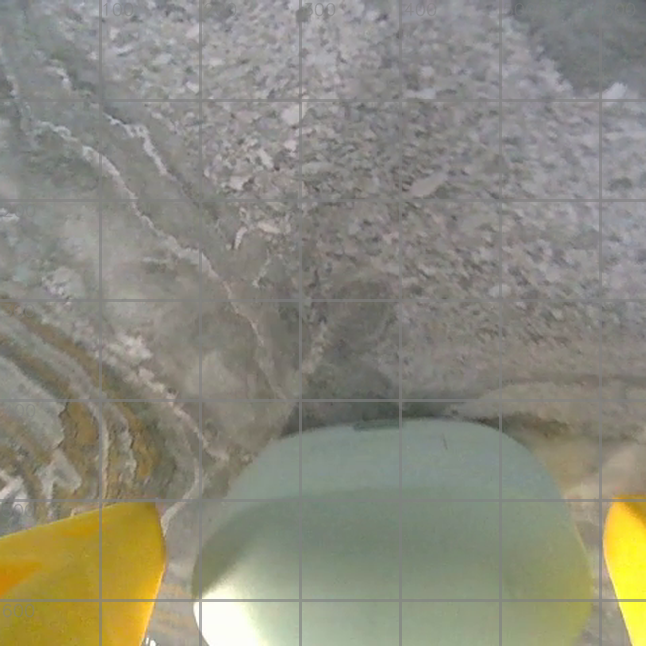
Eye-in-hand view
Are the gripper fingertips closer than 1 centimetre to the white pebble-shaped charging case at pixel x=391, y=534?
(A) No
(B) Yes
A
